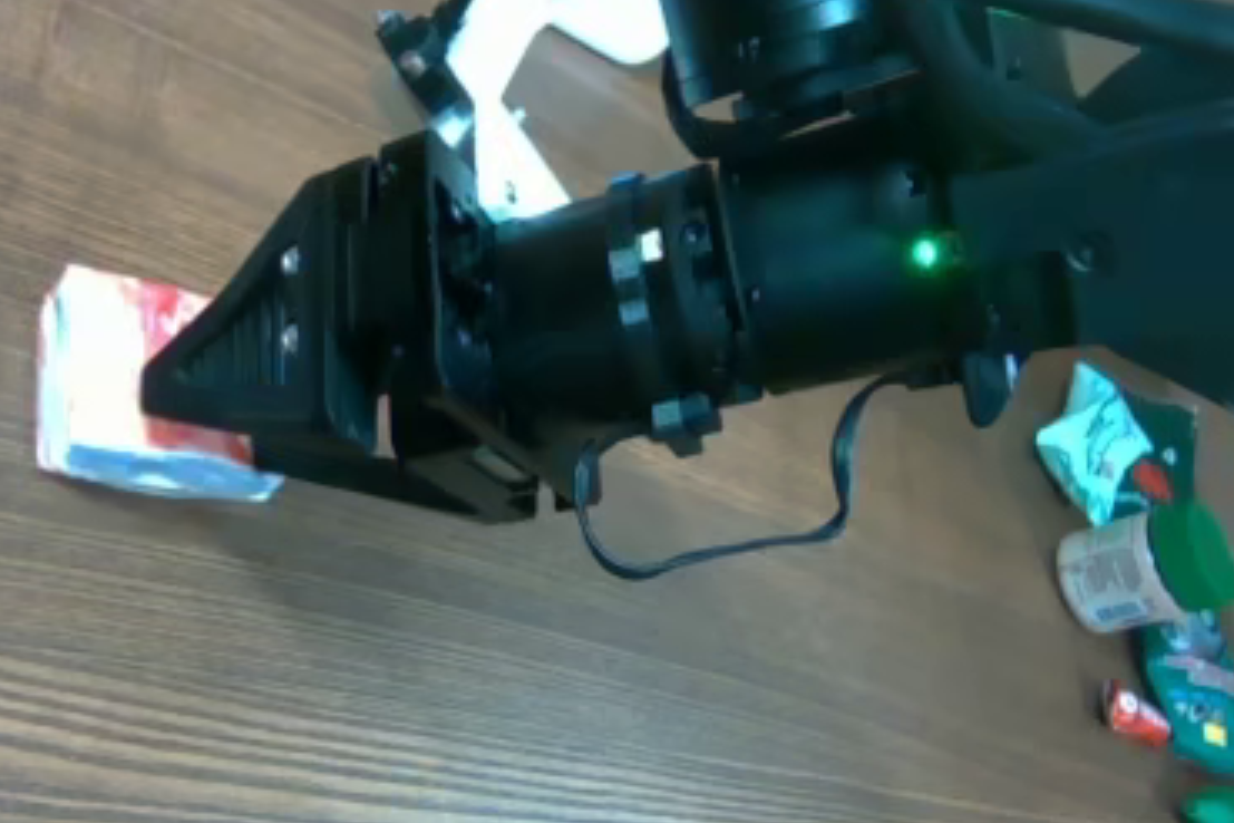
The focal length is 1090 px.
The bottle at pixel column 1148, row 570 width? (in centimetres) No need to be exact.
The bottle at pixel column 1148, row 570: about 6cm.
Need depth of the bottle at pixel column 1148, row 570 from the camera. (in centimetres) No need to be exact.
About 65cm from the camera.
